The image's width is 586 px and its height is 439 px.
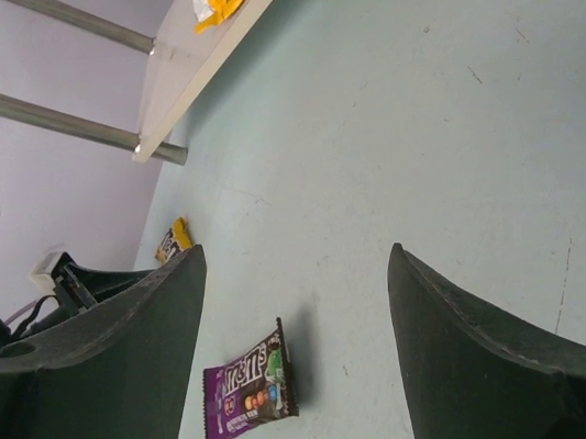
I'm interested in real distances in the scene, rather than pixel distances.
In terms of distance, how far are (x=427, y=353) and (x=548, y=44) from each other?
175 millimetres

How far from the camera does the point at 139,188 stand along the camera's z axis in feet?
2.66

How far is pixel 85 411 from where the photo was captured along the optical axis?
6.7 centimetres

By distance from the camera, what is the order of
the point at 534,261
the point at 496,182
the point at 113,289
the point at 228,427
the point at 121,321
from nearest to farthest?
the point at 121,321, the point at 534,261, the point at 496,182, the point at 228,427, the point at 113,289

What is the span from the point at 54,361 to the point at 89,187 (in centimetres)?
77.2

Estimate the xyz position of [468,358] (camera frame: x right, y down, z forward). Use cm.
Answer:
(3.0, 2.4, 8.0)

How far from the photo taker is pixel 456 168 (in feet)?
0.80

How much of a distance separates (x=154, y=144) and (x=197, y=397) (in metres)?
0.30

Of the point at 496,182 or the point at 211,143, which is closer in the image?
the point at 496,182

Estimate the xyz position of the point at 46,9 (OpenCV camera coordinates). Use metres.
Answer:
(-0.316, -0.270, 0.599)

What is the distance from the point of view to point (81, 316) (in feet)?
0.31

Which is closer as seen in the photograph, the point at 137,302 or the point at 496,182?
the point at 137,302

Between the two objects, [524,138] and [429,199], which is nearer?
[524,138]

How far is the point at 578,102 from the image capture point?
19.3 cm

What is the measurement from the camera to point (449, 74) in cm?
26.0

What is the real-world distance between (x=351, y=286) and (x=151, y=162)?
0.60m

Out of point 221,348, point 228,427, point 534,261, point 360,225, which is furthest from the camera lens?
point 221,348

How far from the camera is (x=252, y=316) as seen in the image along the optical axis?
399 mm

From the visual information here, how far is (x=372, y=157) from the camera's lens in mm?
304

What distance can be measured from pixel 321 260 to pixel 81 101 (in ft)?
1.88

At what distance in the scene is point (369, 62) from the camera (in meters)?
0.33

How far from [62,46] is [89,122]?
0.687 ft

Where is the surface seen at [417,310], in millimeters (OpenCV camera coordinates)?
(30, 22, 113)
